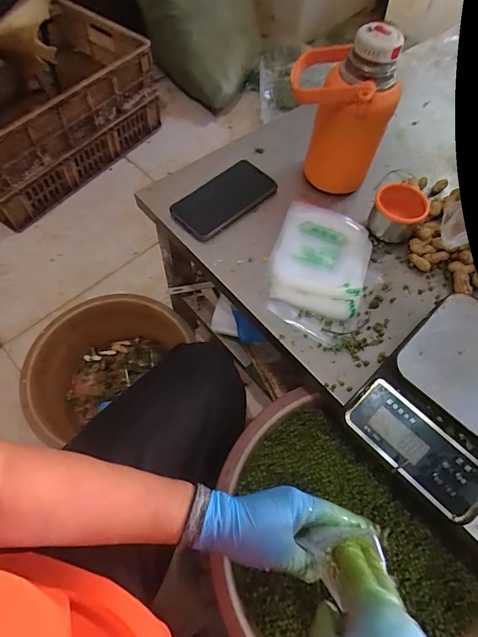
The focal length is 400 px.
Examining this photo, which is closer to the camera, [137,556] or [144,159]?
[137,556]

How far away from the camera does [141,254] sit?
1.109 m

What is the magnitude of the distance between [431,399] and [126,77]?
1.315m

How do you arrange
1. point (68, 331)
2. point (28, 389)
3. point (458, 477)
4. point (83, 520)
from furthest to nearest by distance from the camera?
point (68, 331) > point (28, 389) > point (458, 477) > point (83, 520)

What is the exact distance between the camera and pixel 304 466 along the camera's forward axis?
0.482 m

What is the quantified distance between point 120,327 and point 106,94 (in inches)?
28.02

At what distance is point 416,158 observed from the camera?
2.187 ft

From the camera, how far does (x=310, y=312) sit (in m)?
0.495

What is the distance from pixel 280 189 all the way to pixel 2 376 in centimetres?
78.1

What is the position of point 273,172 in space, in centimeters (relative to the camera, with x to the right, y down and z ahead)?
(5.4, -23.3, 63.4)

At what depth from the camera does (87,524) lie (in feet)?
1.073

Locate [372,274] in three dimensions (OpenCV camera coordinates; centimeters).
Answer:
(18.1, -6.0, 53.9)

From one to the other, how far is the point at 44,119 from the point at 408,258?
0.992 m

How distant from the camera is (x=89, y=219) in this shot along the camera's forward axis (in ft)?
3.927

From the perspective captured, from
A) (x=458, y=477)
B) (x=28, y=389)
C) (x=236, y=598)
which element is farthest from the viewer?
(x=28, y=389)

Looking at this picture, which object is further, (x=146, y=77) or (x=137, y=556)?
(x=146, y=77)

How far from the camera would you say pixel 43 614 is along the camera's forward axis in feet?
0.783

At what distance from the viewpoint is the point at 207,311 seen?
0.756 metres

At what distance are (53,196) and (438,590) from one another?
1282 mm

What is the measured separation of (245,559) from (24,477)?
199mm

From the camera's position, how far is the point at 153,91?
1.329 meters

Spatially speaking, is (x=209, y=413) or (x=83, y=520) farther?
(x=209, y=413)

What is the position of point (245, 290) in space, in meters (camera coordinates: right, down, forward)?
(0.009, -0.036, 0.515)
